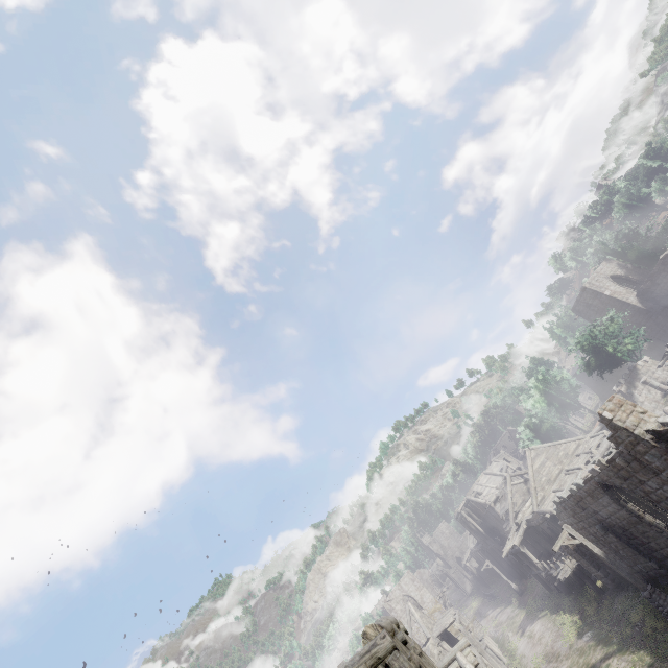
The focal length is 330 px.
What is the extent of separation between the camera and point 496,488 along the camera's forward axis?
146ft

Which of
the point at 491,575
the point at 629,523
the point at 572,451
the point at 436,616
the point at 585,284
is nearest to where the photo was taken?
the point at 629,523

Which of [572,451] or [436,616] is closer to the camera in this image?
[572,451]

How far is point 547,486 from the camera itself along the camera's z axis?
94.5 ft

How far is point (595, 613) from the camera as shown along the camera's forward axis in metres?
21.2

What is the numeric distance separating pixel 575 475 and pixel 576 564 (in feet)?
21.0

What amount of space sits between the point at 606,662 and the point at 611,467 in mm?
10633

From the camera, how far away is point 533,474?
29500 mm

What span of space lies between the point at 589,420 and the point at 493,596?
30679 mm

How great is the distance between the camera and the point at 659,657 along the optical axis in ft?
45.6

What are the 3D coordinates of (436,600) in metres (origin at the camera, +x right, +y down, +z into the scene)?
(14.54, 37.73, 47.25)

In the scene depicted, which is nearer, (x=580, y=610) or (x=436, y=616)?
(x=580, y=610)

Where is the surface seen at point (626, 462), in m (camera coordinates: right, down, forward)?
(12.32, 5.42, 14.05)

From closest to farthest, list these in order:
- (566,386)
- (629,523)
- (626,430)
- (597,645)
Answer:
(626,430), (629,523), (597,645), (566,386)

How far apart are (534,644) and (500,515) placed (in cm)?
1336

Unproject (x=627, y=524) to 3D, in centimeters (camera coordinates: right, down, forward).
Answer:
(1467, 951, 1667)

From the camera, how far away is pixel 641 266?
38.9 meters

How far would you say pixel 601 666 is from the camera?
16.9 m

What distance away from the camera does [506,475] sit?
38094 mm

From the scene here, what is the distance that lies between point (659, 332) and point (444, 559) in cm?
6081

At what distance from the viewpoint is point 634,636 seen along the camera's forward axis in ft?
54.0

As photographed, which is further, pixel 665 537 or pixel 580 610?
pixel 580 610

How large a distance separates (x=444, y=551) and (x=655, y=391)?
59762 mm
